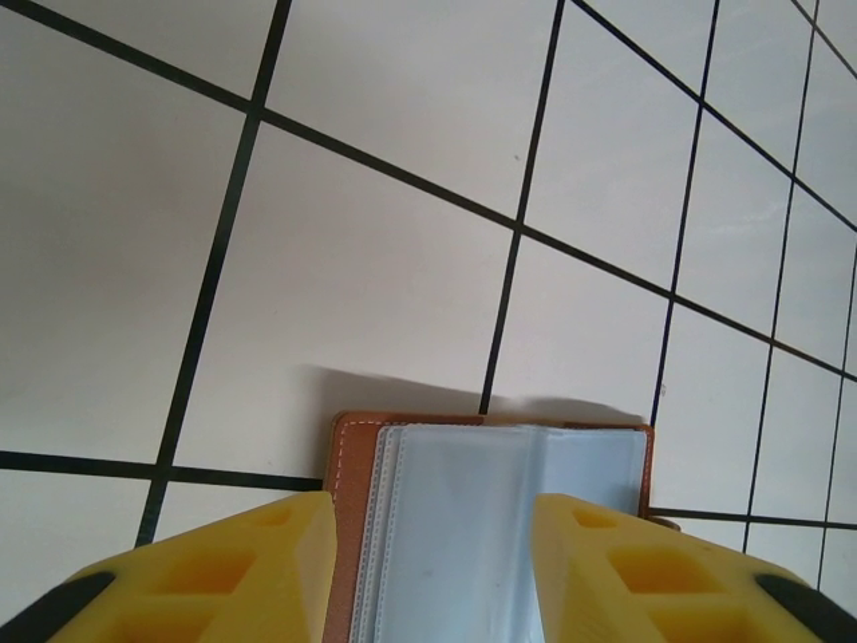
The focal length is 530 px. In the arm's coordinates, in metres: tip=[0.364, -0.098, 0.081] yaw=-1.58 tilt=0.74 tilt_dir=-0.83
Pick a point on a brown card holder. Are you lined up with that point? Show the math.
Brown card holder: at (350, 465)
Where the gripper would land if lowered straight down: (295, 447)
Offset right in the picture ≈ 0.015 m
Offset up in the picture ≈ -0.006 m
Picture right, in the arm's axes = (cos(yaw), sin(yaw)) = (cos(-1.58), sin(-1.58)) = (-0.009, -1.000)
Picture up, in the arm's axes = (-sin(yaw), cos(yaw)) = (1.000, -0.009)
Move = offset right × picture right + offset up × picture up = 0.015 × (-0.009, -1.000) + (-0.006) × (1.000, -0.009) = (-0.006, -0.015) m
Goal = tip + move = (0.364, -0.098) + (-0.006, -0.015) = (0.358, -0.113) m
Distance to move = √((-0.006)² + (-0.015)²) = 0.016 m
Lined up (within 0.02 m)? 0.016 < 0.02, so yes
